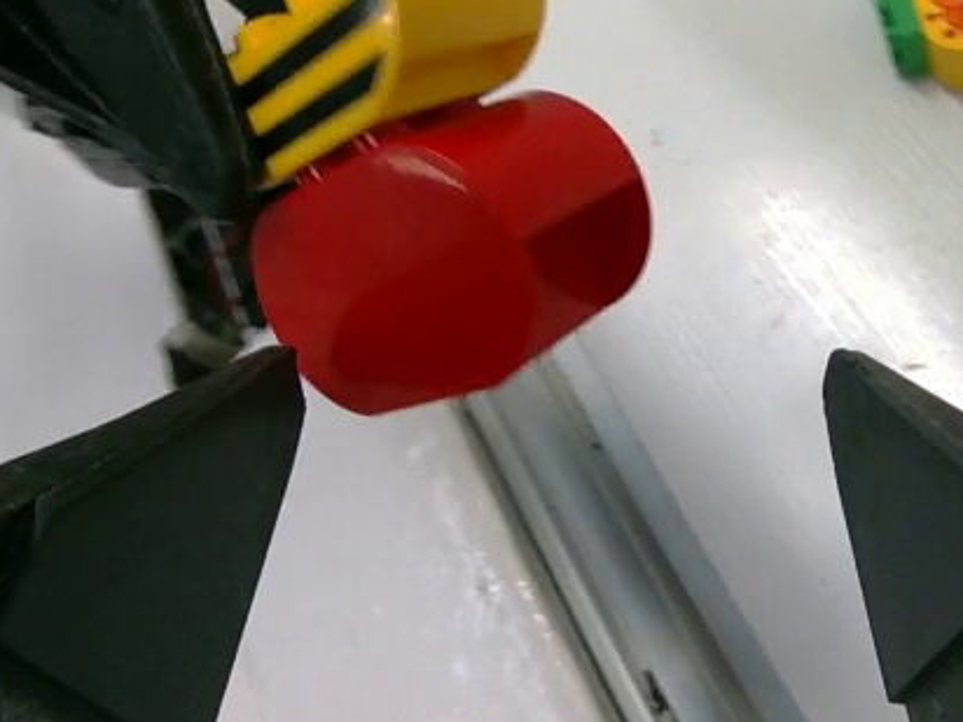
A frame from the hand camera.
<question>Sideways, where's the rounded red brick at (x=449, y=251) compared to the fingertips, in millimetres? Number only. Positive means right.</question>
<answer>-14</answer>
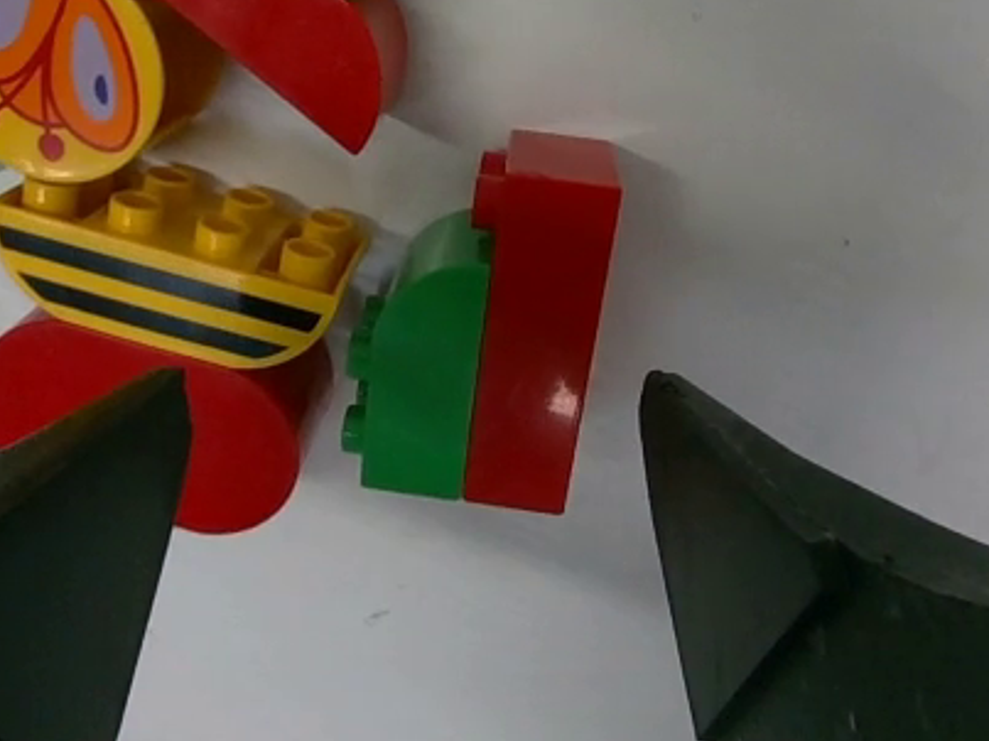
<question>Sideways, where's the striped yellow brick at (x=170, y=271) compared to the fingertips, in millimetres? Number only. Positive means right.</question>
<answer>-42</answer>
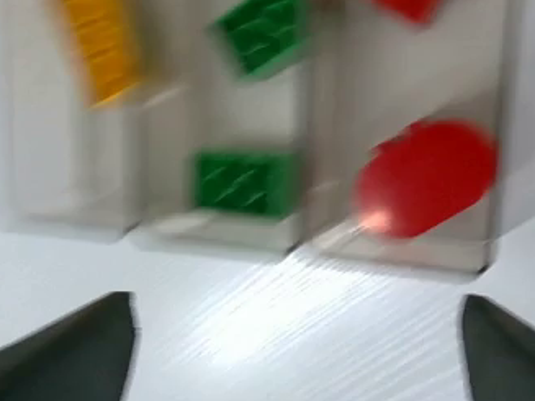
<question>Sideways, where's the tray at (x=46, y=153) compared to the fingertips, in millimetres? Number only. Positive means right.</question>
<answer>-155</answer>
